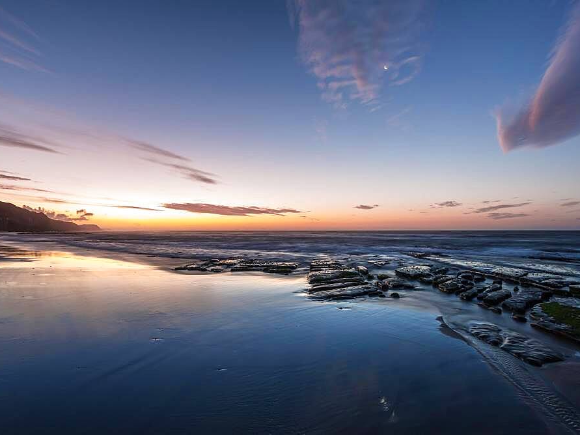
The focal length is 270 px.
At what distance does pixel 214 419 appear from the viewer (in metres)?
4.93

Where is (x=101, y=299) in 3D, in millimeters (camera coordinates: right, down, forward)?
(-9292, 4072, 13051)

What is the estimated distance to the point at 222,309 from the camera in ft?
38.9

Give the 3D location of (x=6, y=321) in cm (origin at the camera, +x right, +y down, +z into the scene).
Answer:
(-1032, 380, 944)

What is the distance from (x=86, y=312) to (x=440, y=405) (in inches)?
491

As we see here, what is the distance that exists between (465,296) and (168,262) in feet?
91.3

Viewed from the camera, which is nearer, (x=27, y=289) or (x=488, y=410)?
(x=488, y=410)

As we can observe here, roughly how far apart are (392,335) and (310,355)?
11.0 feet

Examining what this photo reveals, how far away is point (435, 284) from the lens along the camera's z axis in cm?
1795

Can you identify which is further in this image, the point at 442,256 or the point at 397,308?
the point at 442,256

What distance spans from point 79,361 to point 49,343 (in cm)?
188

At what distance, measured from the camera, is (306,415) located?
16.8ft

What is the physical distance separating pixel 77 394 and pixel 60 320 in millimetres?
5986

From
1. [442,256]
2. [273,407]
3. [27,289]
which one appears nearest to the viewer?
[273,407]

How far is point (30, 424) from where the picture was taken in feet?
15.0

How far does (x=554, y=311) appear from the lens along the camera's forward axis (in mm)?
11711

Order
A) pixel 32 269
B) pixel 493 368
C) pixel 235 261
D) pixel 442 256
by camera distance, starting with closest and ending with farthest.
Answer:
pixel 493 368
pixel 32 269
pixel 235 261
pixel 442 256

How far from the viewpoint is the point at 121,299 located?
1321 centimetres

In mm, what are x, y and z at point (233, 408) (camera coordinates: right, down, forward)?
(-1116, 3731, 5275)

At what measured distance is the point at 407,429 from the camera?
4.88 metres

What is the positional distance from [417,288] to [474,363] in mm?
9972

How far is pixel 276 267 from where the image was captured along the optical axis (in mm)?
24638

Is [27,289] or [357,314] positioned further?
[27,289]
